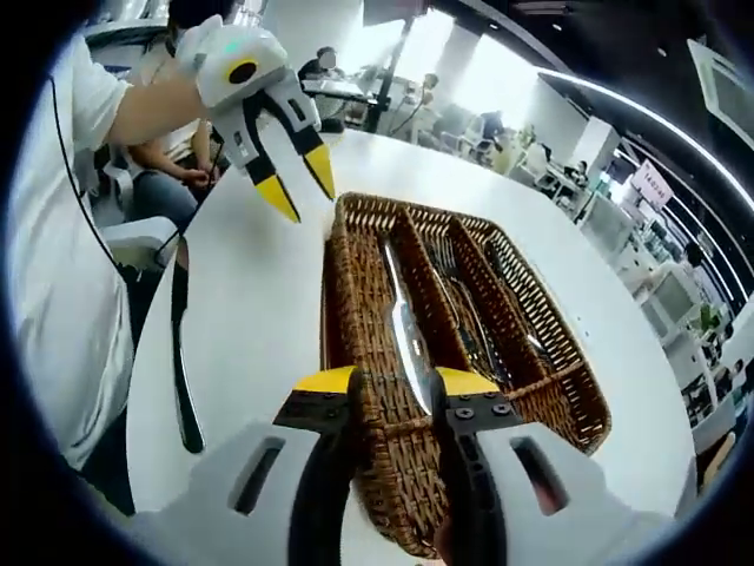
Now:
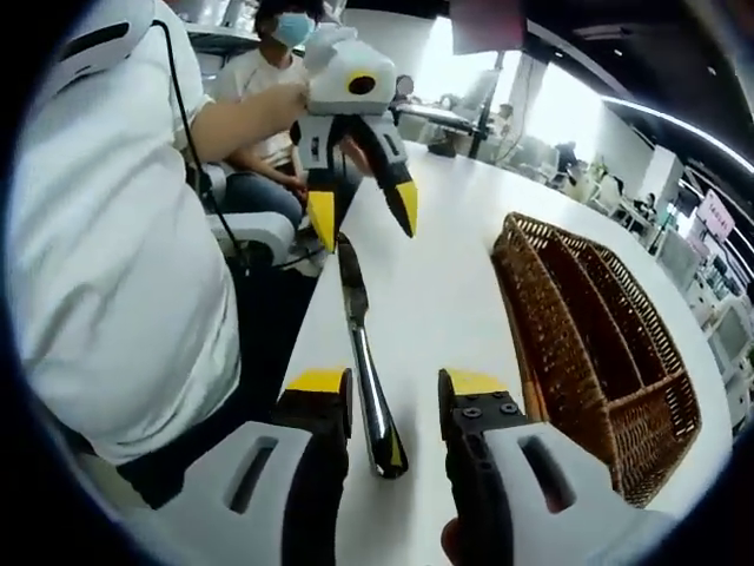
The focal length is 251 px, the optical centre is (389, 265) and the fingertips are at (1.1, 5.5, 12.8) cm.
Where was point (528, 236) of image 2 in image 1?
[372, 215]
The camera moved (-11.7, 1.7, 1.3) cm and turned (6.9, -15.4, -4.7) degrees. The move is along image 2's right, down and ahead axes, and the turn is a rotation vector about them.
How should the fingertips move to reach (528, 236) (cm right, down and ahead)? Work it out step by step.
Same point in image 1: (372, 215)
Lens distortion: too large to triangulate
Estimated depth ≈ 30.1 cm
Right of the camera ≈ 18.7 cm
Down from the camera ≈ -3.9 cm
From the fingertips = (right, down, depth) - fingertips = (18.7, -3.9, 30.1) - (1.1, 5.5, 12.8) = (17.6, -9.4, 17.3) cm
Would closing now pinch that exact spot? no
